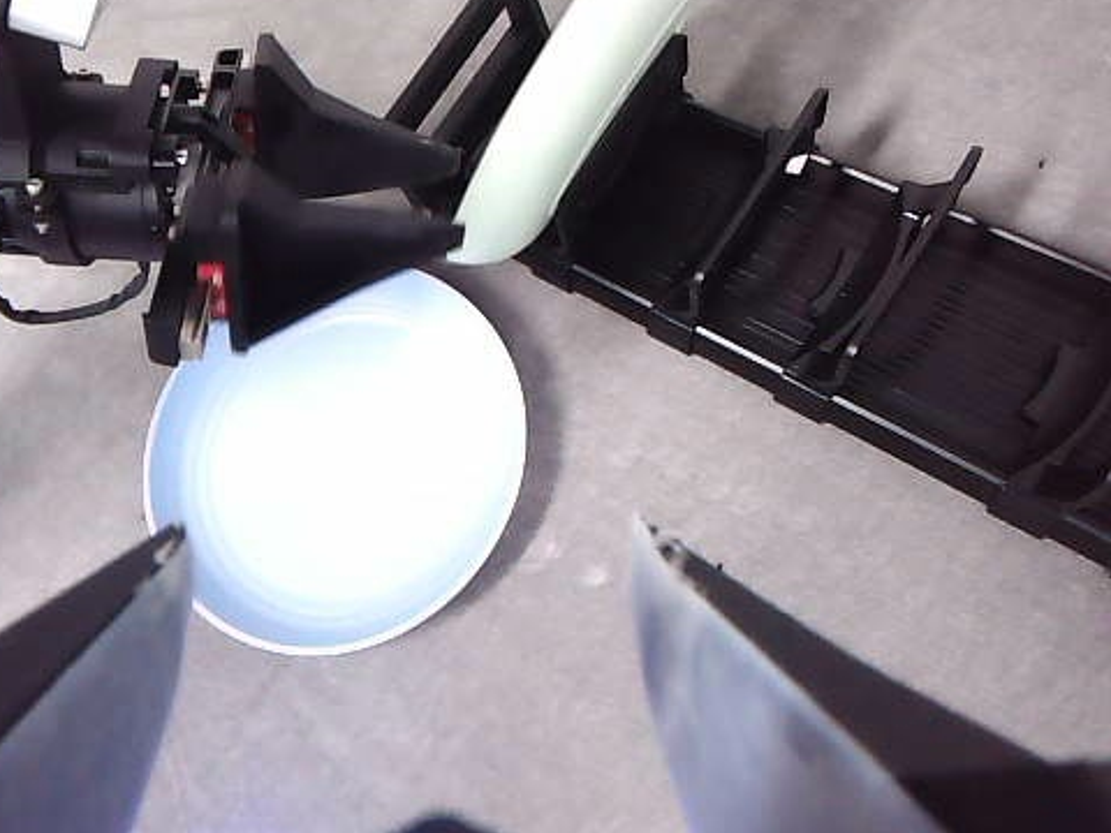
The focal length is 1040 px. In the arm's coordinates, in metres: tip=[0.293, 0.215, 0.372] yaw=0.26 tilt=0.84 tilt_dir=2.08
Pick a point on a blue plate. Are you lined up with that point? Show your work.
Blue plate: pixel (343, 470)
Where the gripper would land if it went straight down: (637, 751)
Error right in the image ≈ -0.135 m
Error up in the image ≈ 0.133 m
Image right, in the arm's axes = (cos(yaw), sin(yaw)) = (cos(0.26), sin(0.26)) = (0.966, 0.257)
Image up, in the arm's axes = (-sin(yaw), cos(yaw)) = (-0.257, 0.966)
Move = error right * image right + error up * image up = -0.135 * (0.966, 0.257) + 0.133 * (-0.257, 0.966) = (-0.165, 0.094) m
New position = tip + move = (0.293, 0.215) + (-0.165, 0.094) = (0.128, 0.309) m
Distance to move = sqrt((-0.165)^2 + 0.094^2) = 0.190 m
Lined up (within 0.02 m)? 0.190 >= 0.02, so no
